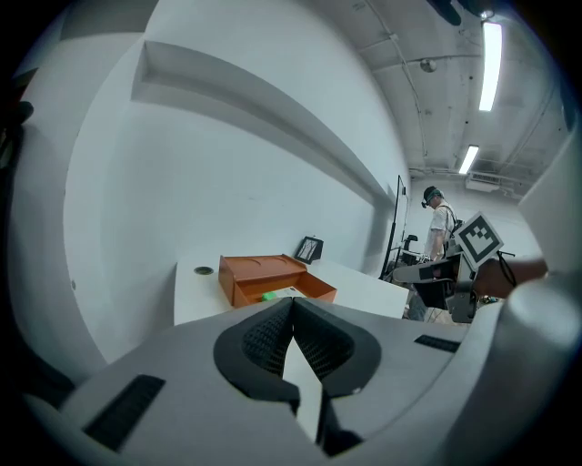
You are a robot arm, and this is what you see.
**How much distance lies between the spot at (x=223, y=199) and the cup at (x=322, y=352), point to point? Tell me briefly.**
I can't see the cup here.

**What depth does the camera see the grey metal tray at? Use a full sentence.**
I can't find the grey metal tray in this picture.

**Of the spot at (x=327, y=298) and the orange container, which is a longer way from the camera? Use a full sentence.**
Of the spot at (x=327, y=298) and the orange container, the one sitting further away is the orange container.

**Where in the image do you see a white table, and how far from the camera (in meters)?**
(x=364, y=289), 0.514 m

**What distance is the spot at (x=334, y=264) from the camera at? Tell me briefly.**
The spot at (x=334, y=264) is at a depth of 0.845 m.

